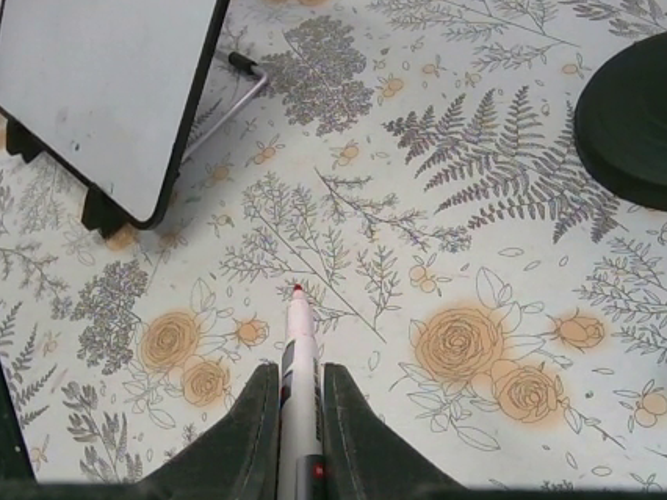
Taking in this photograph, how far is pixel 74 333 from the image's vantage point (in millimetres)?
392

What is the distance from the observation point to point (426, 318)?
1.041 ft

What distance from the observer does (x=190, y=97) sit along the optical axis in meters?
0.357

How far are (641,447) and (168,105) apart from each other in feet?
0.999

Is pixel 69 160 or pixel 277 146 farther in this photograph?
pixel 69 160

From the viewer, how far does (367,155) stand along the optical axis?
0.393m

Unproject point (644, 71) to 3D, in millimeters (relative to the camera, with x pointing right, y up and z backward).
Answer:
(165, 94, -339)

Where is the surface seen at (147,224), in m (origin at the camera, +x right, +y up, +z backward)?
(-0.117, 0.016, -0.385)

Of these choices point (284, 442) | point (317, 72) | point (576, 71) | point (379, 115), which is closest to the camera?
point (284, 442)

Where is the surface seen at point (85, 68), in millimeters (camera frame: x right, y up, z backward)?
(-176, 128, -439)

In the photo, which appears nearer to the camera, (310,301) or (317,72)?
(310,301)

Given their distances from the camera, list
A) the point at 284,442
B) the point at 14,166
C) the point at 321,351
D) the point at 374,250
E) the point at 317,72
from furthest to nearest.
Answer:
the point at 14,166, the point at 317,72, the point at 374,250, the point at 321,351, the point at 284,442

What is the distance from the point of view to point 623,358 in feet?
0.902

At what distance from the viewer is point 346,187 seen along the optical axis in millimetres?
385

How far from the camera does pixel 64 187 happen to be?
481 millimetres

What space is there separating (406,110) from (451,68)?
0.042 m

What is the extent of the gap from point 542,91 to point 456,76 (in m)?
0.057

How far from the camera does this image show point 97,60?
16.80 inches

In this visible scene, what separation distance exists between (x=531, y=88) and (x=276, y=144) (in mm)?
166

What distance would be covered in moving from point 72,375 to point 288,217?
167 millimetres

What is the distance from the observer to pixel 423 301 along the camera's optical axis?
1.061 feet
